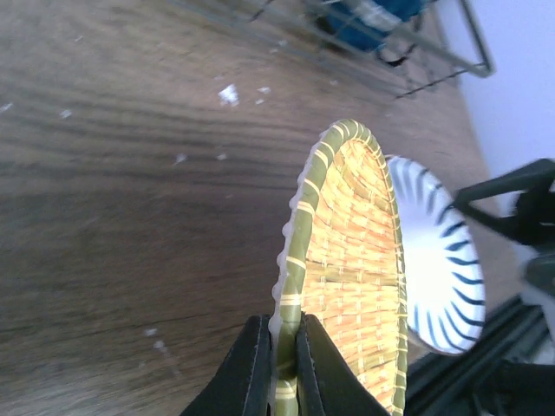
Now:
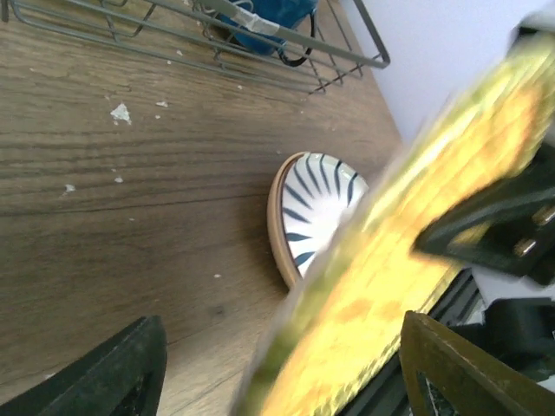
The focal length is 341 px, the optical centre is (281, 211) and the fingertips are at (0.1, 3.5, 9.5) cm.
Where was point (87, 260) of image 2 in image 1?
[189, 228]
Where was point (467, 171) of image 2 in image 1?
out of view
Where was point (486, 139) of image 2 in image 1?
out of view
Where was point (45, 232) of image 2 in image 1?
[157, 196]
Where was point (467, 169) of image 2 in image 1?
out of view
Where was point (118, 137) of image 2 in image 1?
[224, 116]
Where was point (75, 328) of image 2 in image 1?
[173, 291]
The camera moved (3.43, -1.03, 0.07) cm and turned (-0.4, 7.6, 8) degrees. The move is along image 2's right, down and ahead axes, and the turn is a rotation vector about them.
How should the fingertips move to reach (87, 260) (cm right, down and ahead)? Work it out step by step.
Match in image 1: (189, 228)
Lens distortion: small
Without the rotation = (189, 228) rotated by (0.4, -7.6, -8) degrees = (142, 243)
Parallax in x = 142 − 87 = 55 px
Pixels from centre = 142 − 281 = -139 px
Depth = (focal length × move right − pixels from centre × move ahead) ÷ parallax = (341 × 3.43 − (-139) × 0.07) ÷ 55 = (1169.63 − (-9.73)) ÷ 55 = 1179.36 ÷ 55 = 21.4 cm
Right of the camera ≈ -12.3 cm
Down from the camera ≈ 3.2 cm
Offset = (right, down, depth) − fingertips = (-12.3, 3.2, 21.4) − (0.1, 3.5, 9.5) = (-12.4, -0.3, 11.9) cm
Is that point where the fingertips would close? no
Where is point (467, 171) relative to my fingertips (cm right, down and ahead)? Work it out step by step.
Match in image 1: out of view, so can't triangulate
Estimated depth ≈ 13.8 cm
Right of the camera = (x − centre x) × depth ÷ focal length = (467 − 281) × 13.8 ÷ 341 = 7.5 cm
Down from the camera = (y − centre y) × depth ÷ focal length = (171 − 211) × 13.8 ÷ 341 = -1.6 cm
Offset = (right, down, depth) − fingertips = (7.5, -1.6, 13.8) − (0.1, 3.5, 9.5) = (7.4, -5.1, 4.3) cm
Is that point where the fingertips would close? no
